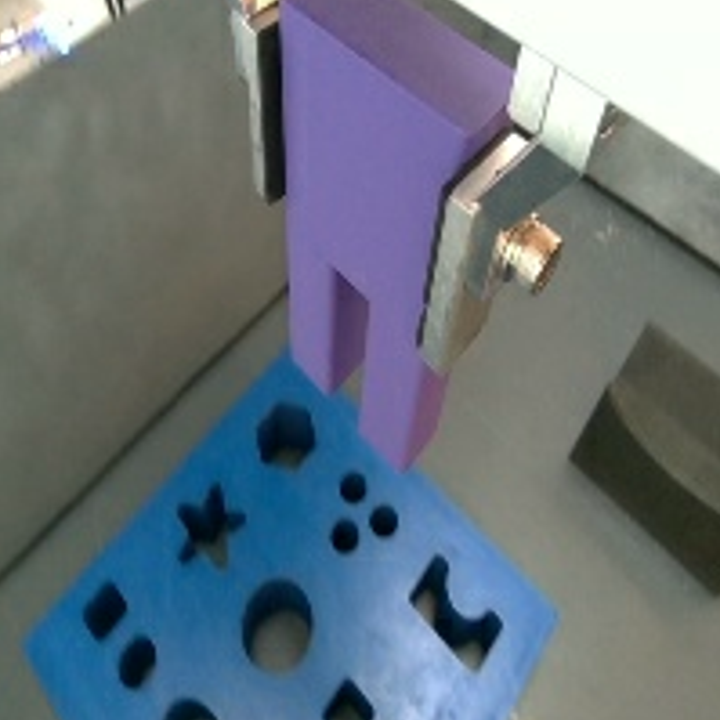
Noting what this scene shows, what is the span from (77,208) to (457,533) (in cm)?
31.7

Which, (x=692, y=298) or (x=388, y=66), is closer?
(x=388, y=66)

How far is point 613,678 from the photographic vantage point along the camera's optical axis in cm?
38.0

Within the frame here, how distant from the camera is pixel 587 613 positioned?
39.8 cm

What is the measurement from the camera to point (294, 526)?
1.186 feet

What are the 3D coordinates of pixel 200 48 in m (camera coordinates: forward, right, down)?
(0.449, -0.128, -0.189)

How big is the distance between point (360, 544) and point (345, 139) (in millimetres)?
259

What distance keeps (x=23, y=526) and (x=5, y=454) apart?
4.2 cm

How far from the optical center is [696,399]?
1.490 ft

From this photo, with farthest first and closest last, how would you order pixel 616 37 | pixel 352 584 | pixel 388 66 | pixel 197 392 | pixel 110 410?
pixel 197 392, pixel 110 410, pixel 352 584, pixel 388 66, pixel 616 37

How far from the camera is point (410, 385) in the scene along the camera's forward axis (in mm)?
160

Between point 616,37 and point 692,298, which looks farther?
point 692,298

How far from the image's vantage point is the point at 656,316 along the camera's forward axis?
1.704 ft

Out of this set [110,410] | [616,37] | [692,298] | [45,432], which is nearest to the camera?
[616,37]

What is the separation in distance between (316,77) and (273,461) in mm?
329

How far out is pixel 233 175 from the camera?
1.541 ft

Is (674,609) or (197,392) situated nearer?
(674,609)

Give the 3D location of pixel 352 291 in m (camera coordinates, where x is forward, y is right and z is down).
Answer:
(0.177, -0.002, -0.016)

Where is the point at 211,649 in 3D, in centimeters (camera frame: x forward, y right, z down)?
(32.5, -8.7, 12.7)

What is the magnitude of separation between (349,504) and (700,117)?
0.320m

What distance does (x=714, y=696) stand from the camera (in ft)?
1.239

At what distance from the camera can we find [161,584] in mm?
340

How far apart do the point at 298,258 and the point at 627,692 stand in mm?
337
